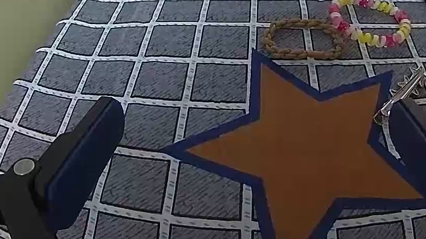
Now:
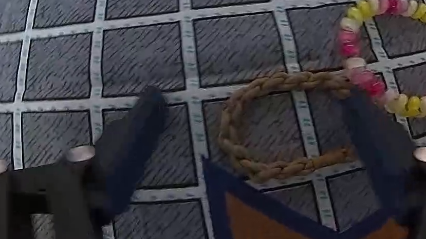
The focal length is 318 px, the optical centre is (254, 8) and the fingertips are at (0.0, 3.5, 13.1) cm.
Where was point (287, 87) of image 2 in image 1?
[300, 26]
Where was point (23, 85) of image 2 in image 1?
[157, 16]
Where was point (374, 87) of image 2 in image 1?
[345, 26]
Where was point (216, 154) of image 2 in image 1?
[259, 47]
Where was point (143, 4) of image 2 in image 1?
out of view
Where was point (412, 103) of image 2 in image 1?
[367, 35]
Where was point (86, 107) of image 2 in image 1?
[194, 24]
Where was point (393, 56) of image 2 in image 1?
[362, 23]
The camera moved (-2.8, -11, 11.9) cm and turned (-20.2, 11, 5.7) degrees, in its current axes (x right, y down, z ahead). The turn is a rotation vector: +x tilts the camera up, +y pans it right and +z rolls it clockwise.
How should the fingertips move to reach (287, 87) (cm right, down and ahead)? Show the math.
In image 1: (300, 26)
Lens distortion: small
Without the rotation = (300, 26) rotated by (20.2, -11, -5.7) degrees = (235, -91)
Disparity in y = -91 − 87 = -178 px
Pixels from centre = -91 − 8 = -99 px
Depth = (focal length × move down − pixels from centre × move ahead) / disparity = (318 × (-11) − (-99) × 11.9) / (-178) = (-3498 − (-1178.1)) / (-178) = -2319.9 / (-178) = 13.0 cm
Right of the camera = (x − centre x) × depth / focal length = (287 − 254) × 13.0 / 318 = 1.3 cm
Down from the camera = (y − centre y) × depth / focal length = (87 − 8) × 13.0 / 318 = 3.2 cm
Offset = (right, down, depth) − fingertips = (1.3, 3.2, 13.0) − (0.0, 3.5, 13.1) = (1.3, -0.3, -0.1) cm
Between the fingers? yes
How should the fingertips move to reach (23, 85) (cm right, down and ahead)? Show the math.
In image 1: (157, 16)
Lens distortion: too large to triangulate
Estimated depth ≈ 11.9 cm
Right of the camera ≈ -11.0 cm
Down from the camera ≈ 3.7 cm
Offset = (right, down, depth) − fingertips = (-11.0, 3.7, 11.9) − (0.0, 3.5, 13.1) = (-11.0, 0.2, -1.2) cm
Between the fingers? no
